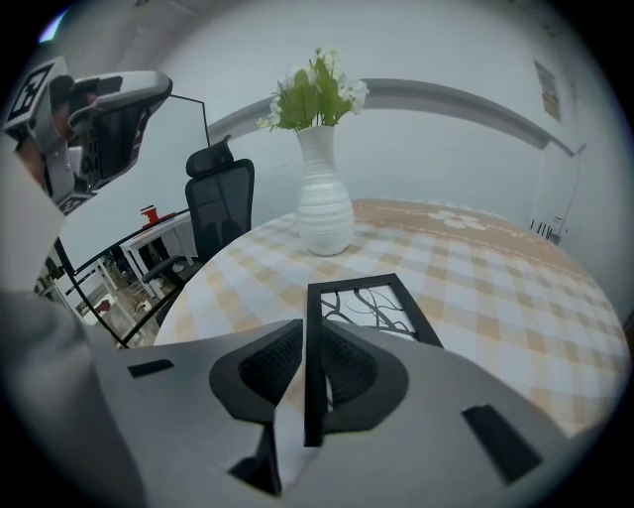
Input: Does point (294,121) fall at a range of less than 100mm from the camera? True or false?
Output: False.
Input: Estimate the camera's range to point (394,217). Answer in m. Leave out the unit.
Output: 0.389
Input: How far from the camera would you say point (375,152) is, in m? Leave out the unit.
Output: 0.886
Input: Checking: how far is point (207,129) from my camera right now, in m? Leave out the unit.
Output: 0.889
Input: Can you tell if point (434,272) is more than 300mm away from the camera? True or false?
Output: False.
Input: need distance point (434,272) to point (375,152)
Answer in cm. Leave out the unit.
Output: 103.1
